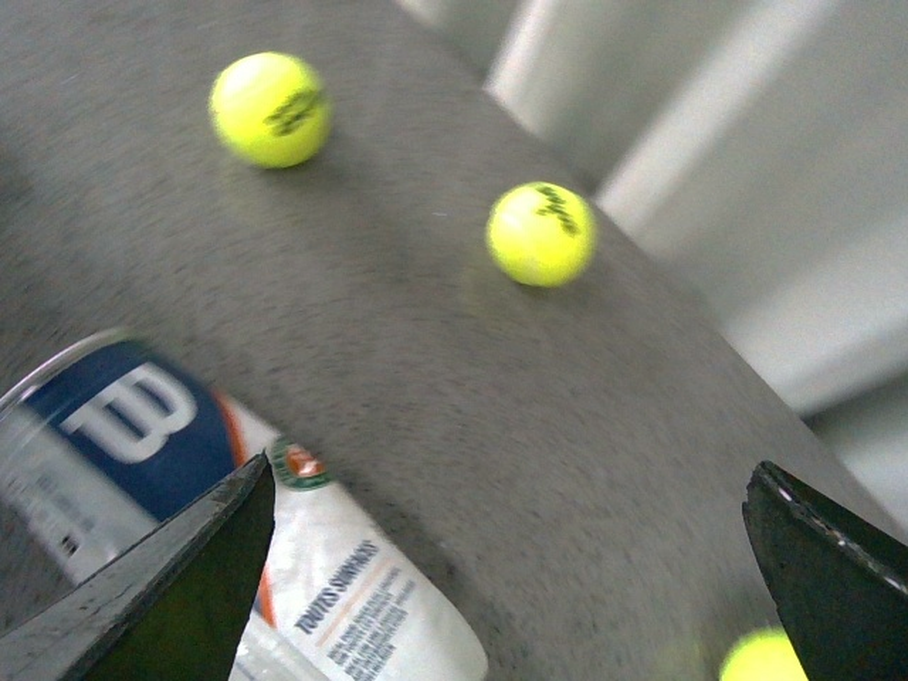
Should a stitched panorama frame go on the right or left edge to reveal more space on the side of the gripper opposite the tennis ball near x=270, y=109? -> right
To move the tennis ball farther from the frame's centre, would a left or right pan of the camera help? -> right
